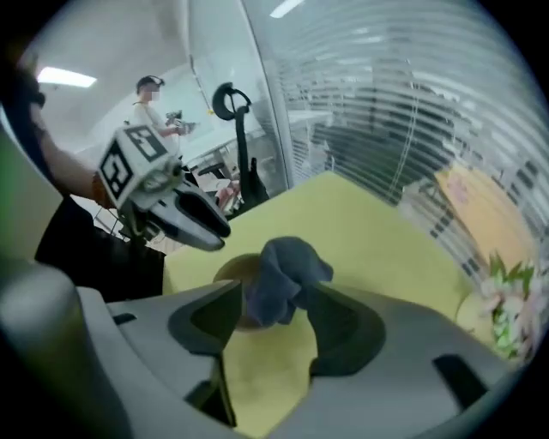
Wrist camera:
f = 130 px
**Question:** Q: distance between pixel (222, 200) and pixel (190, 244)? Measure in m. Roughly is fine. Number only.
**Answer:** 0.72

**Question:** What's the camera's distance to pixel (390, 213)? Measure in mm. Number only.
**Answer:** 251

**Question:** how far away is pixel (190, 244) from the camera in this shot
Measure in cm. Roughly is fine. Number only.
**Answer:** 14

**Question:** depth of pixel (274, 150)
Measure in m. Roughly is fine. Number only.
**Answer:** 0.72

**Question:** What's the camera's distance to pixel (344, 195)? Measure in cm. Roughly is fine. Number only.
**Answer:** 32

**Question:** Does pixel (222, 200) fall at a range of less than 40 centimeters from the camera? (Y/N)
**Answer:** N.

